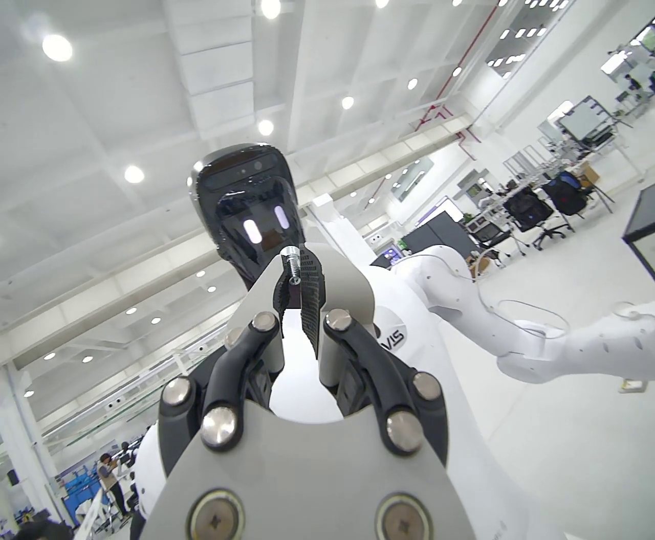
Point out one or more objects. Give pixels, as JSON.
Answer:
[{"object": "small threaded screw", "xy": [292, 262]}]

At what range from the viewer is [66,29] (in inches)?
82.24

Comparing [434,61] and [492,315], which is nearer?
[492,315]

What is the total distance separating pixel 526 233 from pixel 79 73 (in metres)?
6.485

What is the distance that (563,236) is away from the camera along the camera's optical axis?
10.416 feet

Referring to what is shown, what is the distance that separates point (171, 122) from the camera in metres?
3.458

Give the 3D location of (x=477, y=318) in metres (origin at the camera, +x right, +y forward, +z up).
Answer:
(0.314, 0.446, -0.110)

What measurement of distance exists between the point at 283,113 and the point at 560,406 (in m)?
4.968

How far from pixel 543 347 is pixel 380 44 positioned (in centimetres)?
528.5

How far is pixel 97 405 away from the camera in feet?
17.146

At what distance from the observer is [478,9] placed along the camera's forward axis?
168.84 inches

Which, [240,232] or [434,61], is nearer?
[240,232]

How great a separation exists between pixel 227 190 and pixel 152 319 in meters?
6.953

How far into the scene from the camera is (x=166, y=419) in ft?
0.207

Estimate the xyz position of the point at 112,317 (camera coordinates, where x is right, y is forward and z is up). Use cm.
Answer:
(-387.8, 473.2, -112.1)

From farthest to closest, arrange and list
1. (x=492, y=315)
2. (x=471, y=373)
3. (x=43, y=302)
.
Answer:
1. (x=43, y=302)
2. (x=471, y=373)
3. (x=492, y=315)

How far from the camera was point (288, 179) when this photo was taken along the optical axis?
0.390 m

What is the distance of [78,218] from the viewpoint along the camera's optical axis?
3.742 m
